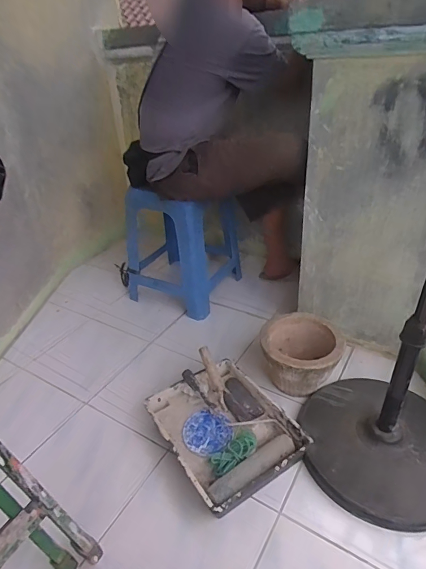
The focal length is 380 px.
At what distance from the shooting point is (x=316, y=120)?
3.112 feet

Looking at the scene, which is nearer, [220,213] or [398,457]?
[398,457]

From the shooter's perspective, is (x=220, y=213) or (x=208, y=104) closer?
(x=208, y=104)

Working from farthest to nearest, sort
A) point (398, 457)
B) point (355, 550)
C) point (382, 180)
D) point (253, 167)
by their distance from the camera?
point (253, 167), point (382, 180), point (398, 457), point (355, 550)

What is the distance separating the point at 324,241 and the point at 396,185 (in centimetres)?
23.8

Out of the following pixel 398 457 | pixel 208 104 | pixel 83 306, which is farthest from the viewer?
pixel 83 306

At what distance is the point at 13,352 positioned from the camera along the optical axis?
1191 millimetres

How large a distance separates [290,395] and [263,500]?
0.302 m

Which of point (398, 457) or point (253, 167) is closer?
point (398, 457)

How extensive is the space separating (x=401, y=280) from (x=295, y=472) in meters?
0.576

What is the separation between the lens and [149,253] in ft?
4.835

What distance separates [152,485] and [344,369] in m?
0.631

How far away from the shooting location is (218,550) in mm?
758

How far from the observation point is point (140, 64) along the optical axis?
149.5cm

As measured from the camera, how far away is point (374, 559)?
0.723 metres

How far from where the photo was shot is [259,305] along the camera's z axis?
1.422m

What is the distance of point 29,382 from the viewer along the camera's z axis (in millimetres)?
1095

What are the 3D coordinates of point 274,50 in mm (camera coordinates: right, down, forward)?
(162, -619, 1009)

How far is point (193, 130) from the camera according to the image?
3.492ft

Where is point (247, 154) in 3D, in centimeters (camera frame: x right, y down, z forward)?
(10.3, -39.3, 115.2)

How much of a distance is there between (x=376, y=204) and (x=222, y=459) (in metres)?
0.736

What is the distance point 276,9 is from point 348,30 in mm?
493

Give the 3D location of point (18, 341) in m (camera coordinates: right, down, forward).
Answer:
(-0.622, 0.184, 1.223)
